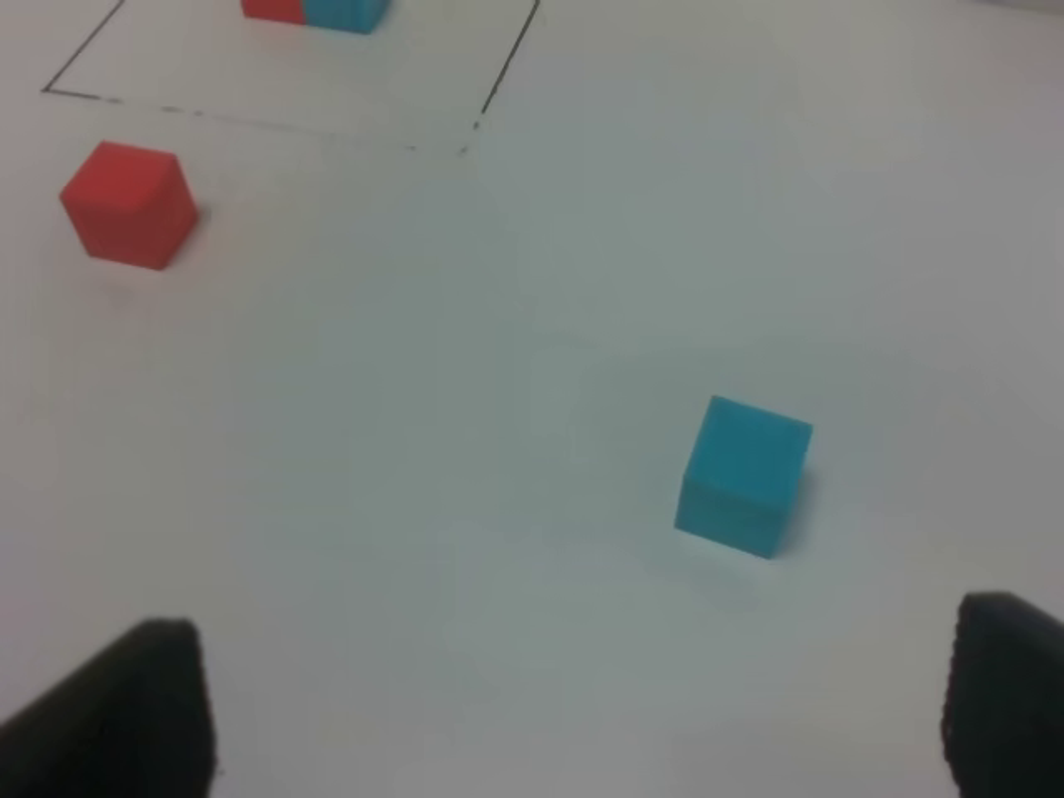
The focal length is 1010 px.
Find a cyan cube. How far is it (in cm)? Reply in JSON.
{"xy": [743, 469], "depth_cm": 40.0}
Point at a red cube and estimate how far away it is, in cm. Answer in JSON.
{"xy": [127, 200], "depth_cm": 50.9}
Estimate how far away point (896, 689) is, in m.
0.388
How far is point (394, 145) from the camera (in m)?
0.603
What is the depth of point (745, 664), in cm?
39.4
